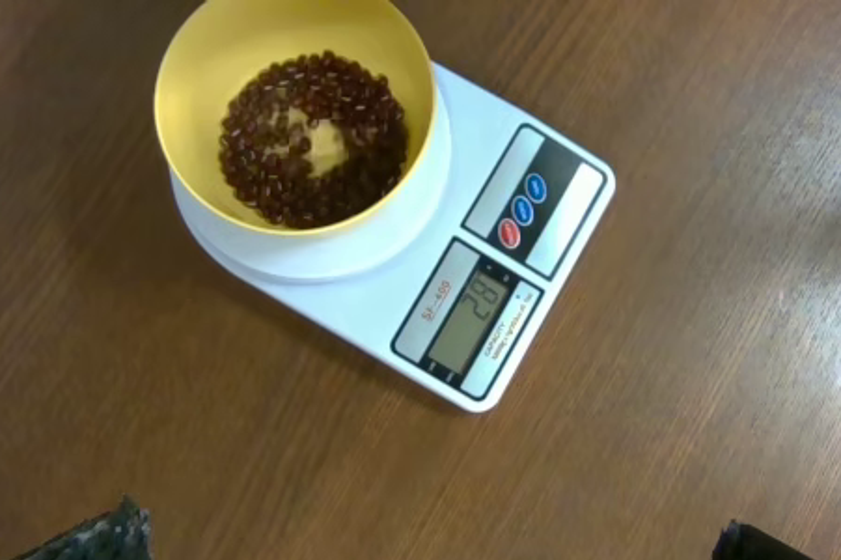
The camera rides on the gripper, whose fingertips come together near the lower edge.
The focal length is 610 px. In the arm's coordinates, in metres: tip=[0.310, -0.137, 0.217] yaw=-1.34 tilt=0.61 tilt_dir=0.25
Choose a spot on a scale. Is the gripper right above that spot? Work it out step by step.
Scale: at (485, 280)
Spot straight below the gripper: (442, 465)
Error right in the picture ≈ 0.021 m
Error up in the picture ≈ 0.096 m
Picture right, in the arm's axes = (cos(yaw), sin(yaw)) = (cos(-1.34), sin(-1.34)) = (0.229, -0.973)
Picture up, in the arm's axes = (-sin(yaw), cos(yaw)) = (0.973, 0.229)
Move = error right * picture right + error up * picture up = 0.021 * (0.229, -0.973) + 0.096 * (0.973, 0.229) = (0.098, 0.002) m
New position = tip + move = (0.310, -0.137) + (0.098, 0.002) = (0.408, -0.135) m
Length of the move = sqrt(0.098^2 + 0.002^2) = 0.098 m
Lined up (within 0.02 m)? 0.098 >= 0.02, so no
